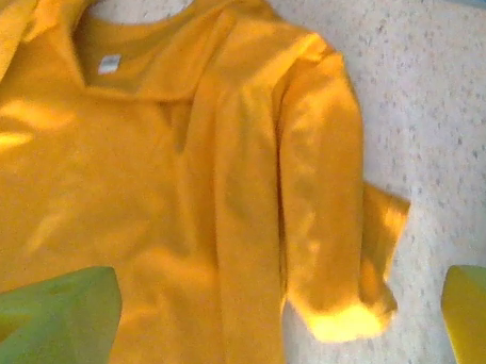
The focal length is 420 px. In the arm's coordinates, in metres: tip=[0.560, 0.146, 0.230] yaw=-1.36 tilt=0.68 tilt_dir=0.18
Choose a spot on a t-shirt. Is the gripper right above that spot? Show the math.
T-shirt: pixel (145, 191)
Going straight down, the gripper lands at: (272, 247)
Gap right in the picture ≈ -0.089 m
Gap up in the picture ≈ 0.037 m
Picture right, in the arm's axes = (cos(yaw), sin(yaw)) = (cos(-1.36), sin(-1.36)) = (0.209, -0.978)
Picture up, in the arm's axes = (-sin(yaw), cos(yaw)) = (0.978, 0.209)
Move = gap right × picture right + gap up × picture up = -0.089 × (0.209, -0.978) + 0.037 × (0.978, 0.209) = (0.018, 0.095) m
Goal = tip + move = (0.560, 0.146) + (0.018, 0.095) = (0.578, 0.241) m
Length of the move = √(0.018² + 0.095²) = 0.097 m
Lined up (within 0.02 m)? 0.097 ≥ 0.02, so no
